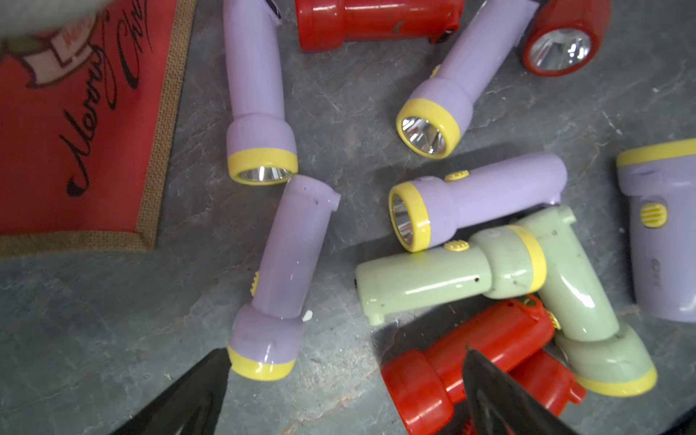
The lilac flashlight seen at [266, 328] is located seventy-four millimetres from the end effector's fingertips.
